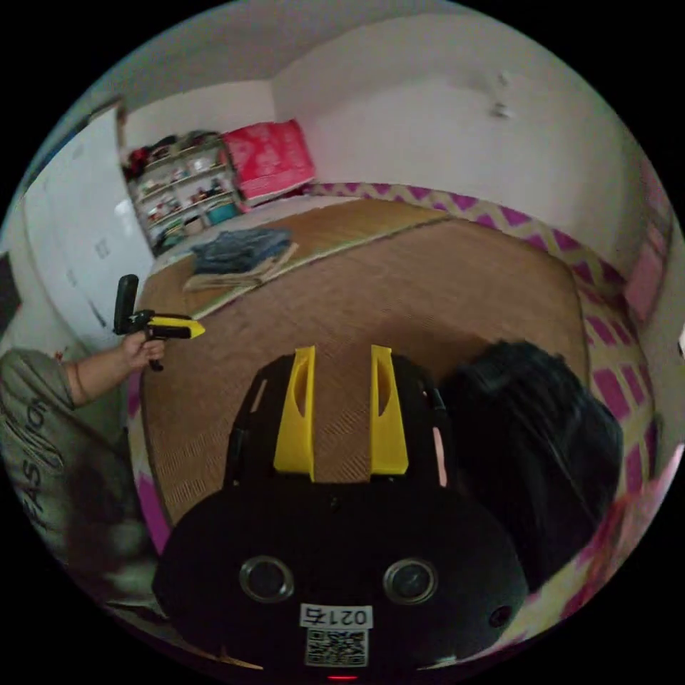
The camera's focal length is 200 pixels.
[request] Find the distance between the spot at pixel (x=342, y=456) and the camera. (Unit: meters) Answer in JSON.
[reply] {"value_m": 0.297}
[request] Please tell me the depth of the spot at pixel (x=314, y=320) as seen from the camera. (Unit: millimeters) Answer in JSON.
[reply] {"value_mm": 512}
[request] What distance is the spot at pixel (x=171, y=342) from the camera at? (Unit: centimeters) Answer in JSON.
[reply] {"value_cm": 51.0}
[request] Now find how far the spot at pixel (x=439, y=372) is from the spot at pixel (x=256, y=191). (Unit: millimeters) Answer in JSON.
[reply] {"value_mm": 2573}
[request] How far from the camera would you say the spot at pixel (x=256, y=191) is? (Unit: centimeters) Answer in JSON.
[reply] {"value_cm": 175.0}
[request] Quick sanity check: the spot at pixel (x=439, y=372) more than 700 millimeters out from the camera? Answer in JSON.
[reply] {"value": false}
